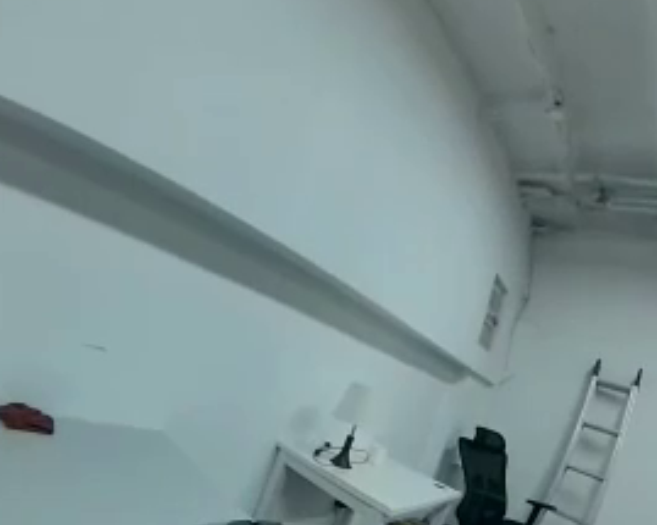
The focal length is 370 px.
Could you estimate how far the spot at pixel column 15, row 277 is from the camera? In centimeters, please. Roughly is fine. 52 cm.
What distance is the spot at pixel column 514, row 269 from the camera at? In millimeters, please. 2294 mm.
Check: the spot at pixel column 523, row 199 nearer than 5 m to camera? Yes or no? Yes.
